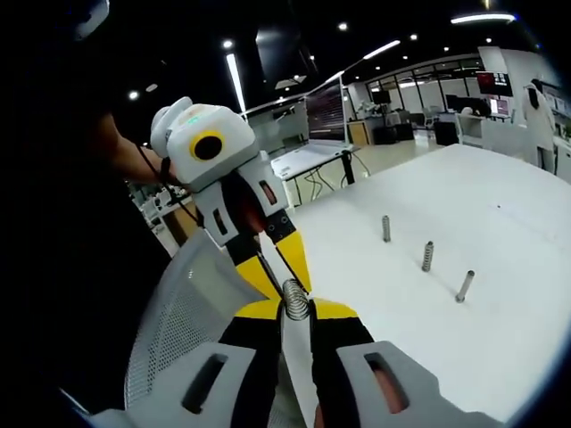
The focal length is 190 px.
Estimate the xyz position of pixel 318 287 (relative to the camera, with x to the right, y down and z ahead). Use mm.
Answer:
(44, 122, 314)

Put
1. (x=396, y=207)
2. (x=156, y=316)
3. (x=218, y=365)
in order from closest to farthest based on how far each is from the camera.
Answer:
(x=218, y=365) < (x=156, y=316) < (x=396, y=207)

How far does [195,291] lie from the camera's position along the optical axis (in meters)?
0.25

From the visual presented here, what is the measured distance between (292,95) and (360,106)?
7.503ft

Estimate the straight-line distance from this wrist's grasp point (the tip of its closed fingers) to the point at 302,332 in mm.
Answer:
160

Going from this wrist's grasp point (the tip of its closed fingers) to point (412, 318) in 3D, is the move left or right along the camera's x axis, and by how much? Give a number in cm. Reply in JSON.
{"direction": "right", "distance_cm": 16.0}

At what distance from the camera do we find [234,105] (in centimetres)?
492.1

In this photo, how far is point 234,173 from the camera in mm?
166

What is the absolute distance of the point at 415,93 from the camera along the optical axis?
3.73m

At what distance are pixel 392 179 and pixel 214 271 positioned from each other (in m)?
0.62

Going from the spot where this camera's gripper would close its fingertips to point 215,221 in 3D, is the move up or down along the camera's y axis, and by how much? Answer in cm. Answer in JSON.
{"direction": "up", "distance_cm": 5.9}

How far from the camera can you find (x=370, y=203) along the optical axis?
505 mm

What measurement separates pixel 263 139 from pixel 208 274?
6134 millimetres

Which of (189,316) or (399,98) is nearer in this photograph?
(189,316)

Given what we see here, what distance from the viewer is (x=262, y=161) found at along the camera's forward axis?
0.541ft

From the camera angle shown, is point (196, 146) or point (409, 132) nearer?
point (196, 146)

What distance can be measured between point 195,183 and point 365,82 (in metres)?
6.59

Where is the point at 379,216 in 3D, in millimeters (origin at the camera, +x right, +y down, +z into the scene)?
(216, -4, 437)

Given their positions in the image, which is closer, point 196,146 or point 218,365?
point 218,365

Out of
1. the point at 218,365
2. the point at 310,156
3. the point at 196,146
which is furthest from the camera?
the point at 310,156

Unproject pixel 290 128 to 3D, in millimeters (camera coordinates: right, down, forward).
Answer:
(-79, -2867, 5609)

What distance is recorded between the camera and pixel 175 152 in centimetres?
11.5

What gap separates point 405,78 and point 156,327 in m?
6.58

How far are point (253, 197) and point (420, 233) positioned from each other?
0.35 metres

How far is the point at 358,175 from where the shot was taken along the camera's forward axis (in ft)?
9.74

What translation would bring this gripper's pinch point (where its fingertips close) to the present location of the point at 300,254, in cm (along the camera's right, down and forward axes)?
(0.2, -3.4, 1.5)

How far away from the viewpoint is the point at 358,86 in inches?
185.54
